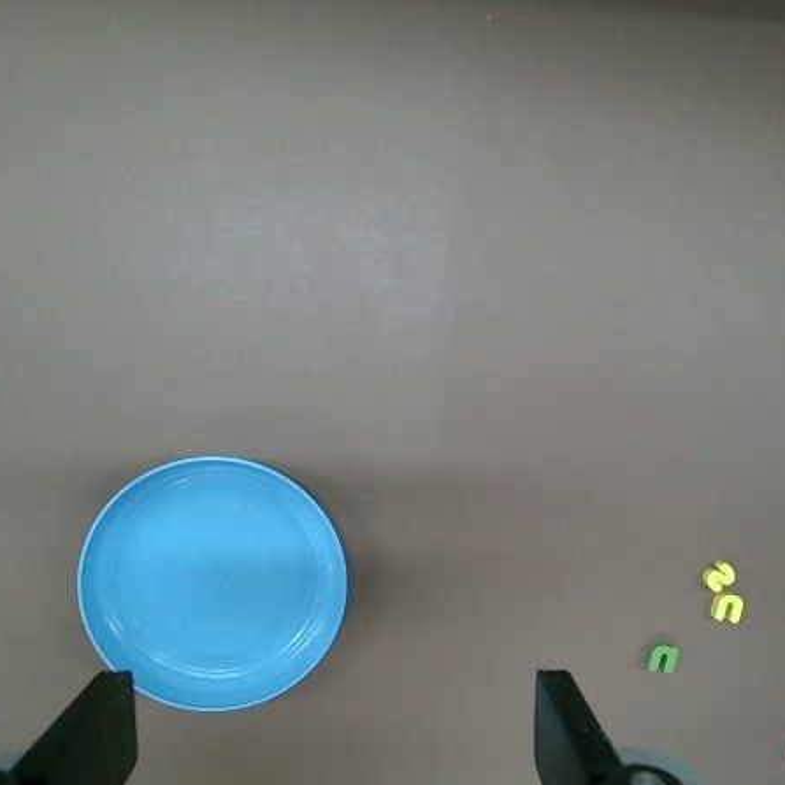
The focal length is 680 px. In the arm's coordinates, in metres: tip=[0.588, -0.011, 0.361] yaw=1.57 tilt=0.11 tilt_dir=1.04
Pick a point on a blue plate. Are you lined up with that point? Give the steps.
Blue plate: pixel (213, 583)
Going straight down, the gripper lands at: (321, 440)
Gap right in the picture ≈ -0.088 m
Gap up in the picture ≈ -0.109 m
Picture right, in the arm's axes = (cos(yaw), sin(yaw)) = (cos(1.57), sin(1.57)) = (0.001, 1.000)
Picture up, in the arm's axes = (-sin(yaw), cos(yaw)) = (-1.000, 0.001)
Move = gap right * picture right + gap up * picture up = -0.088 * (0.001, 1.000) + (-0.109) * (-1.000, 0.001) = (0.109, -0.088) m
New position = tip + move = (0.588, -0.011) + (0.109, -0.088) = (0.697, -0.099) m
Length of the move = sqrt(0.109^2 + (-0.088)^2) = 0.140 m
Lined up (within 0.02 m)? 0.140 >= 0.02, so no
